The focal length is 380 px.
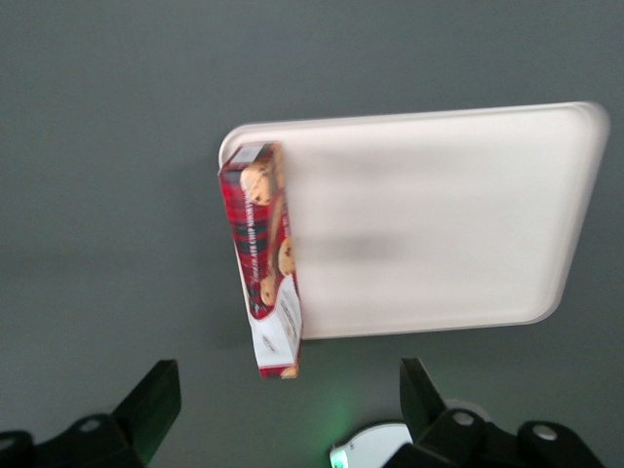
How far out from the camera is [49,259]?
0.379 m

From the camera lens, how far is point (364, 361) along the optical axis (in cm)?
44.4

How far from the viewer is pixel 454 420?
0.102 m

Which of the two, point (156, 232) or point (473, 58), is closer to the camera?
point (473, 58)

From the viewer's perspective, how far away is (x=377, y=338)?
433mm

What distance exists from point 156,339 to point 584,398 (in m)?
0.531

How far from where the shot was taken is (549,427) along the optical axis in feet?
0.311

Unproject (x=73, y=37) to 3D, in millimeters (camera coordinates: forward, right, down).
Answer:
(293, -188, -157)

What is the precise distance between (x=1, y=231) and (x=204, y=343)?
8.94 inches

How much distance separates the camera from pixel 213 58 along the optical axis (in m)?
0.295

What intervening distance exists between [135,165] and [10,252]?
0.167m

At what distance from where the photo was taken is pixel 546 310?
0.415 meters

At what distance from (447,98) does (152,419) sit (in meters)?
0.299

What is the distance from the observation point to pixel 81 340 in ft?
1.397

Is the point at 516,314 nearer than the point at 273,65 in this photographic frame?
No

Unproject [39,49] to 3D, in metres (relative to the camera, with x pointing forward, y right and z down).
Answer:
(0.297, -0.217, -0.150)
